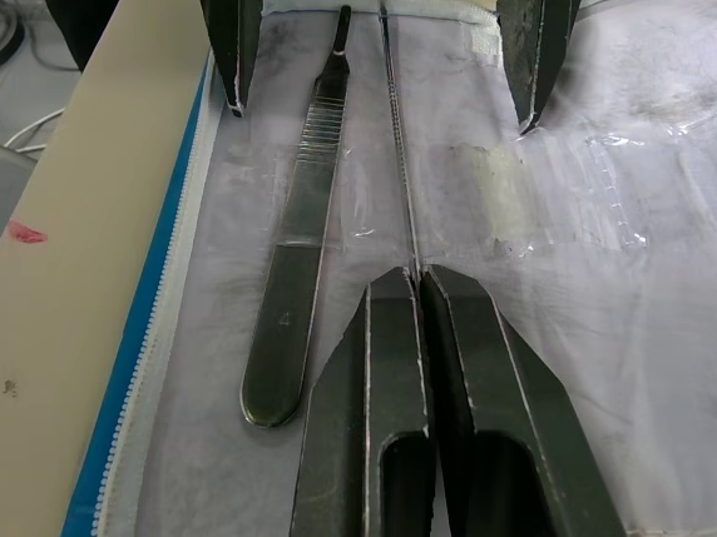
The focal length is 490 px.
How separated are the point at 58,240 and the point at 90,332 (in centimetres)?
2.7

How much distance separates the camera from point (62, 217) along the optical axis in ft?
0.392

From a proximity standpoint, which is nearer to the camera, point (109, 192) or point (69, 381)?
point (69, 381)

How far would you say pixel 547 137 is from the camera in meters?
0.124

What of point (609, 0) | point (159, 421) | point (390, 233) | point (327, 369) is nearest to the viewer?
point (327, 369)

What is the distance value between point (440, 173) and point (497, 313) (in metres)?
0.053

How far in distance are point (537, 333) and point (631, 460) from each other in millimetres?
27

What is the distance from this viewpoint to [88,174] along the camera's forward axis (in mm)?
127

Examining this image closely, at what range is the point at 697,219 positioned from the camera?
105 millimetres

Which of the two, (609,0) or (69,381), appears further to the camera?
(609,0)

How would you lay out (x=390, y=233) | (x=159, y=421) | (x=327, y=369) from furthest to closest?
(x=390, y=233) > (x=159, y=421) > (x=327, y=369)

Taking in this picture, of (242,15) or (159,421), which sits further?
(242,15)

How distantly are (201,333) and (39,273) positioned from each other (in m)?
0.044

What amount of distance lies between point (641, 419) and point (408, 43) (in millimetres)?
117

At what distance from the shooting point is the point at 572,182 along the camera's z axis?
0.379 ft

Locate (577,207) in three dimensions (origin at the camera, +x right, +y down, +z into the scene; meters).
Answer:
(0.050, -0.014, 0.111)

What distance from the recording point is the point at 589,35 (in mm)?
137

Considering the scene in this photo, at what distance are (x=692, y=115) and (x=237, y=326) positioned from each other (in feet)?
0.396

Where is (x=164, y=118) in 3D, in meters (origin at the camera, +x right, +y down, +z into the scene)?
(-0.055, -0.043, 0.138)

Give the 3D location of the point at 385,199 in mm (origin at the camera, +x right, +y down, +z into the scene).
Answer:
(6, -16, 116)

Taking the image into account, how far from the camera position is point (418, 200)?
0.116 m

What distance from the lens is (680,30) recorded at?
0.132 m

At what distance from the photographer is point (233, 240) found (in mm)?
111
